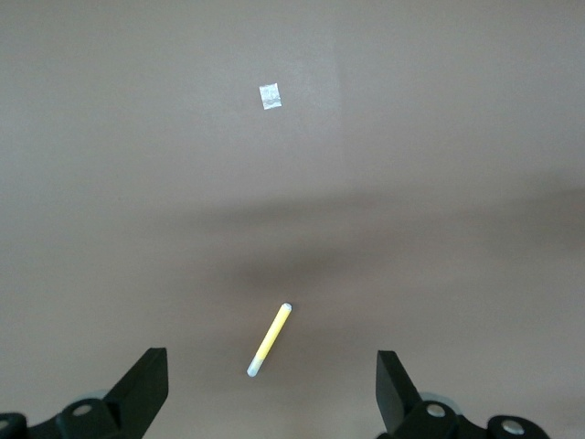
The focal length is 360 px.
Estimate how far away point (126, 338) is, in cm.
54.5
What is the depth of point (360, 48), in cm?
45.2
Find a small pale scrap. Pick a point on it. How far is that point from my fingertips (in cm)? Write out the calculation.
Where the fingertips would meet: at (273, 357), depth ≈ 16.4 cm
Small pale scrap: at (269, 91), depth ≈ 46.3 cm
Ahead = object depth - fingertip depth = 46.3 - 16.4 = 29.9 cm
Right of the fingertips ≈ -2.4 cm
Down from the fingertips ≈ -23.5 cm
Straight-line distance = √(ahead² + right² + down²) = √(29.9² + (-2.4)² + (-23.5)²) = 38.1 cm
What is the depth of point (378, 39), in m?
0.450
